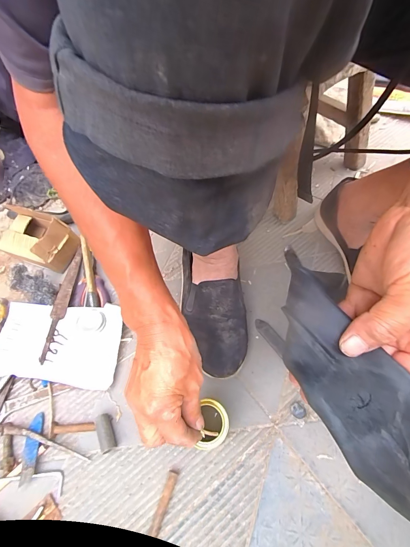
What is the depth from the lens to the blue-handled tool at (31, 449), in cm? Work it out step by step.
Edge pixels: (38, 413), (25, 484)
Physical size parallel to the image plane ≈ 9.9 cm
Apparent size = √((38 - 25)² + (484 - 413)²) = 72 px
Focal length ≈ 280 px
Depth = focal length × physical size / apparent size = 280 × 9.9 / 72 = 38.5 cm
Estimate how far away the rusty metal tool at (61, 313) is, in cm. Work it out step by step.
Edge pixels: (81, 251), (39, 361)
Physical size parallel to the image plane ≈ 20.5 cm
Apparent size = √((81 - 39)² + (361 - 251)²) = 118 px
Depth = focal length × physical size / apparent size = 280 × 20.5 / 118 = 48.6 cm
